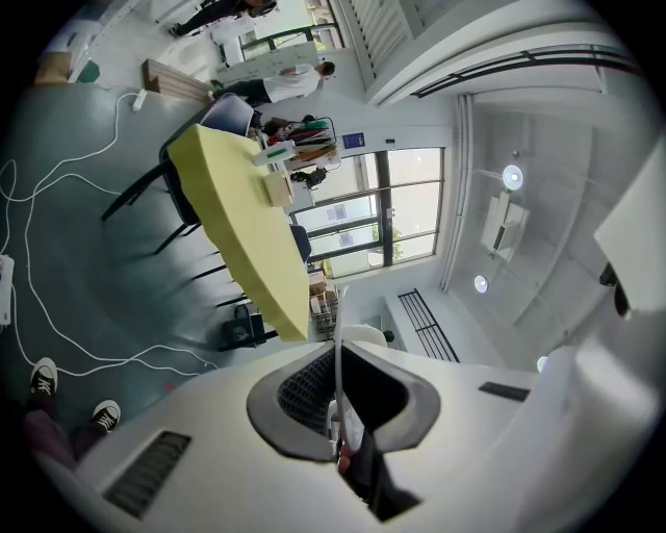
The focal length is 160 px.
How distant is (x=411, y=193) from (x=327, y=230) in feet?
8.56

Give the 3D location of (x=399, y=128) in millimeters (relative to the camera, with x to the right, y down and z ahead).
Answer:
(1416, -3058, 2739)

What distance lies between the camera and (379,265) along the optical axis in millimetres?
5283

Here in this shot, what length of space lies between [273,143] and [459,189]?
4.62m

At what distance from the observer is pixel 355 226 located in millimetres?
4359

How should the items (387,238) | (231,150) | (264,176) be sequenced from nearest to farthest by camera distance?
1. (231,150)
2. (264,176)
3. (387,238)

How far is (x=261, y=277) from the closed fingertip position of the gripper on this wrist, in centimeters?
59.5

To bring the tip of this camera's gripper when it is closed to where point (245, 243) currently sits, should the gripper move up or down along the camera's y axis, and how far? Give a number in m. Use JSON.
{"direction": "up", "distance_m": 0.136}

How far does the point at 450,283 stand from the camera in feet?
17.45

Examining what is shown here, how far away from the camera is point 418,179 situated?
375.4 cm

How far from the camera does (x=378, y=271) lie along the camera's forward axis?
17.051 feet

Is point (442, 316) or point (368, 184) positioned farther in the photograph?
point (442, 316)

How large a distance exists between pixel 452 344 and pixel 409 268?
9.345 feet

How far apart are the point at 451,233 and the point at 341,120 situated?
14.691ft

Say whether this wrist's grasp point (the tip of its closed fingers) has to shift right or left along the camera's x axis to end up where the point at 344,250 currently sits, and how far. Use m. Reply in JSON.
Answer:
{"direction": "right", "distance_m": 0.272}

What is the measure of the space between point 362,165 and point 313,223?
1.95 meters

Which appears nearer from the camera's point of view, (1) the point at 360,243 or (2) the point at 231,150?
(2) the point at 231,150

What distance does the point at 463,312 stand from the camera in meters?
4.57

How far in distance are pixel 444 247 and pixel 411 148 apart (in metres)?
3.38

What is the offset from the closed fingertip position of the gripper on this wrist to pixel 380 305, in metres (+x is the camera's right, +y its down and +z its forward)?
(1.767, 1.563, 5.945)

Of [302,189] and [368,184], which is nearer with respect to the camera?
[302,189]

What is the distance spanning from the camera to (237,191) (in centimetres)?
54.0

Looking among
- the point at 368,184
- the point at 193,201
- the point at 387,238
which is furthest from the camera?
the point at 387,238

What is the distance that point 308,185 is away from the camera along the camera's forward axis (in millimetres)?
3060

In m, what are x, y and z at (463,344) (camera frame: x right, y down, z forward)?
(3.969, 2.460, 3.810)

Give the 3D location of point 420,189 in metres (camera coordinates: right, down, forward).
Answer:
(2.416, -2.134, 3.925)

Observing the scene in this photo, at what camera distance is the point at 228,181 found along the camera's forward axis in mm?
481
